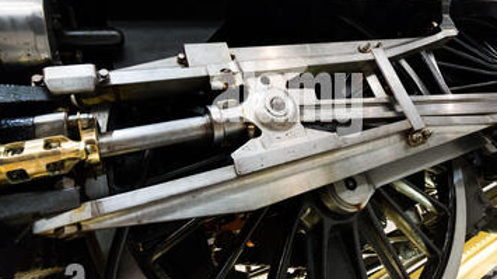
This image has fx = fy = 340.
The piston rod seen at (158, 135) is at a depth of 47.9 inches.
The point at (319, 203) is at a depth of 61.4 inches.
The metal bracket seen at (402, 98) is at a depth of 65.3 inches.
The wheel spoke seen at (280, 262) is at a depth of 57.7 inches.
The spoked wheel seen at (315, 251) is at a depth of 62.2 inches.
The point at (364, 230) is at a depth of 68.3 inches.
